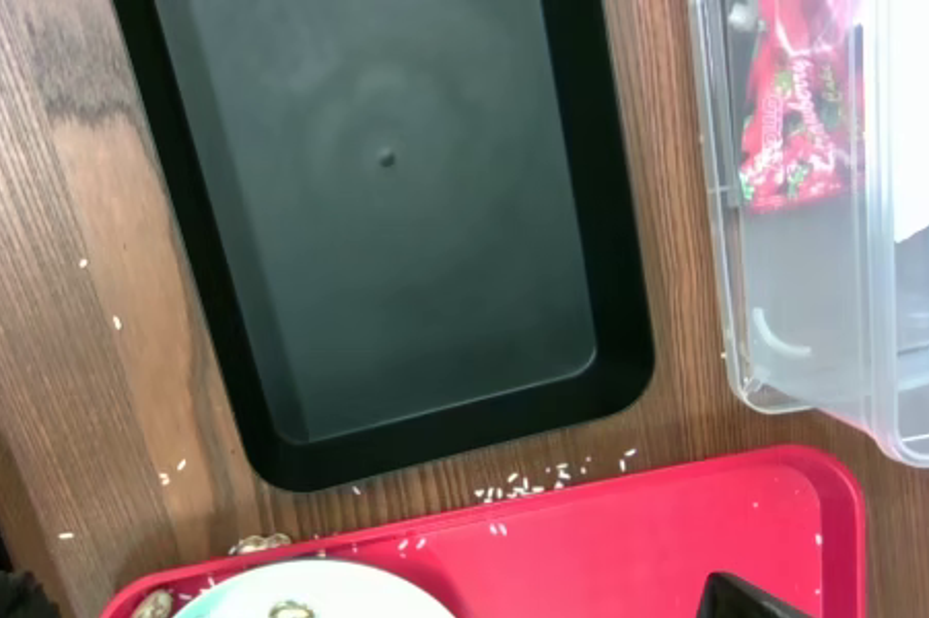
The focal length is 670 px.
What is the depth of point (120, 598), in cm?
33.3
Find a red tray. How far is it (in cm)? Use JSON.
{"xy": [565, 569], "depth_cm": 36.1}
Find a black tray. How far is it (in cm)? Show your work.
Location: (386, 132)
Opposite edges: (188, 251), (621, 143)
Span in the image = √((621 - 188)² + (251 - 143)²) = 446 px
Actual span ≈ 20.9 cm
Distance from the camera = focal length · actual span / span in the image = 670 · 20.9 / 446 = 31.4 cm
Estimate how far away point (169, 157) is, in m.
0.29
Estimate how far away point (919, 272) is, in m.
0.34
